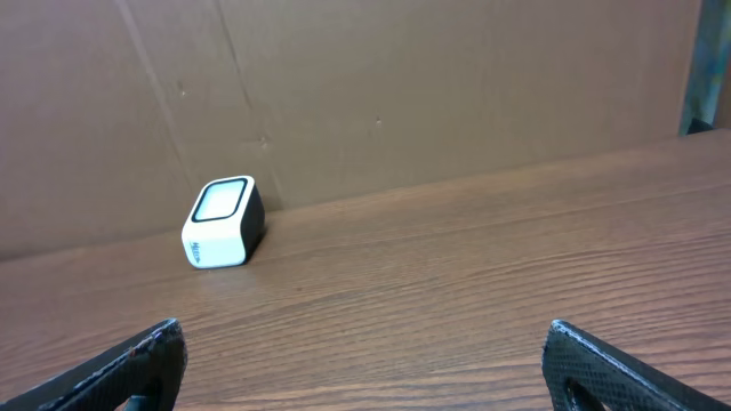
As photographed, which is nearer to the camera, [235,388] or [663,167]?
[235,388]

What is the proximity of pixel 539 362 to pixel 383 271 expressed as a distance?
19.3 cm

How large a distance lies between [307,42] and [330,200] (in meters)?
0.26

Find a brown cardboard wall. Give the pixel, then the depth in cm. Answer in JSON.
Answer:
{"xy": [400, 93], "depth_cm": 57.2}

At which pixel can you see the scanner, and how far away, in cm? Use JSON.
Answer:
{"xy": [223, 220], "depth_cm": 50.4}

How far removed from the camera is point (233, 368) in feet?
1.14

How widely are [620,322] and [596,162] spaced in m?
0.35

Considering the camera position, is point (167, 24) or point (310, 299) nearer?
point (310, 299)

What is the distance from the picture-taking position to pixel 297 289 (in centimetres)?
43.8

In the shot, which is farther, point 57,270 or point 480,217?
point 57,270

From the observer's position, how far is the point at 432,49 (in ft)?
1.78

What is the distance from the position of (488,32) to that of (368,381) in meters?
0.49

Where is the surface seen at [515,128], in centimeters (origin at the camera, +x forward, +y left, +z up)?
(58.9, -24.5, 12.0)

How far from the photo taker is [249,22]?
0.54 m

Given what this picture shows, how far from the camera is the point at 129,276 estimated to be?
55.4 cm

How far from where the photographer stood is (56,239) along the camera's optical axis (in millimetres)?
711

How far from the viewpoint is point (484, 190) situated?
1.864 ft

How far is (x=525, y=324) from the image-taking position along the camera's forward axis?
0.32 m

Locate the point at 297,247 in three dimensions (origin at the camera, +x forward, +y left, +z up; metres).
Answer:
(0.529, 0.092, -0.062)
